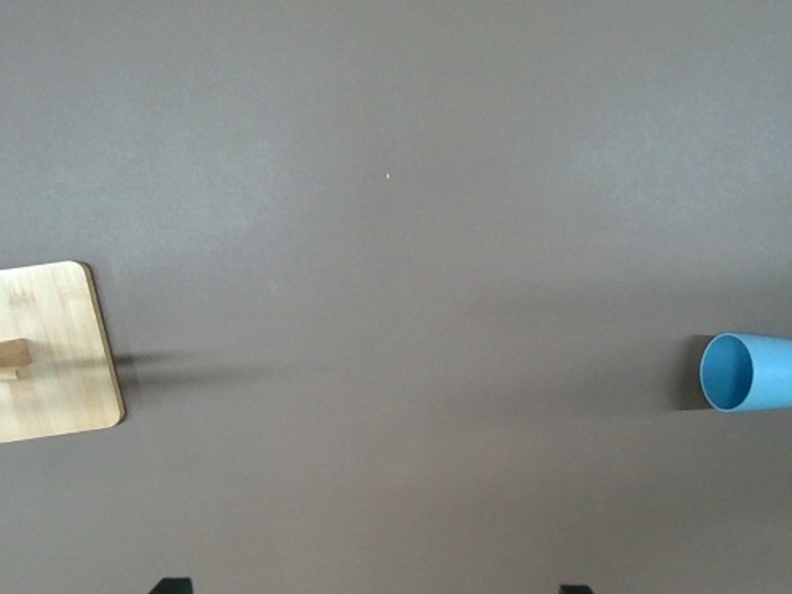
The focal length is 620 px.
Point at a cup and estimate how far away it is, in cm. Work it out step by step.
Location: (749, 371)
Opposite edges: (768, 337), (768, 409)
Size in pixels = 409 - 337 = 72 px
Actual size ≈ 6.9 cm
Depth = focal length × actual size / size in pixels = 620 × 6.9 / 72 = 59.4 cm
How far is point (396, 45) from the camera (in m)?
0.554
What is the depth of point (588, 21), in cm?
56.4
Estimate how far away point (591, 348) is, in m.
0.632
